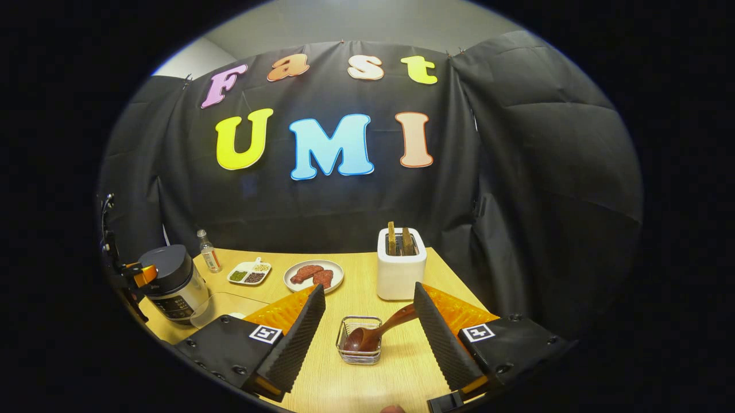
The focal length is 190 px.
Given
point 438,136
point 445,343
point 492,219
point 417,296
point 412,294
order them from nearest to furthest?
point 445,343, point 417,296, point 412,294, point 492,219, point 438,136

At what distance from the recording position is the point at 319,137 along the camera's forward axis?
74.8 centimetres

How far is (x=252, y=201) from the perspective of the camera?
74.7cm

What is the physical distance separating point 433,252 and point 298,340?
0.713 m

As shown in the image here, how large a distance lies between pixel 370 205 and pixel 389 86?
726 millimetres

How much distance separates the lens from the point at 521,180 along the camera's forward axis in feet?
1.908

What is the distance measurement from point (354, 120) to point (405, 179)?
39.7 centimetres

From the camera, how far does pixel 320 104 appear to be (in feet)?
2.376

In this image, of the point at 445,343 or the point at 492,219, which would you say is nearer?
the point at 445,343

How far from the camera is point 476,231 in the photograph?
831mm

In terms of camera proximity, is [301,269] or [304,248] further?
[304,248]

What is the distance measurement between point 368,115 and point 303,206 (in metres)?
0.571

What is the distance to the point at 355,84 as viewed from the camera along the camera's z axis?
733 mm

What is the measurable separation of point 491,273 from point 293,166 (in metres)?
1.087

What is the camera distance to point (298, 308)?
0.309 ft

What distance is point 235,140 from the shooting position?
680mm

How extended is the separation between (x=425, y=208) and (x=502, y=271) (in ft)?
1.776

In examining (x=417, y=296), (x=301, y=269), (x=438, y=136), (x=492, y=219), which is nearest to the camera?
(x=417, y=296)

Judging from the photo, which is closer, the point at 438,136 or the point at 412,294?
the point at 412,294

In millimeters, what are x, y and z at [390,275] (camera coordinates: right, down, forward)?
(49, 175, 420)

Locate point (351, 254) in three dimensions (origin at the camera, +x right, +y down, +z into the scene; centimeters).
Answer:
(-7.7, 20.3, 73.9)

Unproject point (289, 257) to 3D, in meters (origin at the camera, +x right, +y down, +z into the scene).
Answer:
(-0.341, 0.225, 0.715)

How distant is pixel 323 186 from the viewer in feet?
2.597
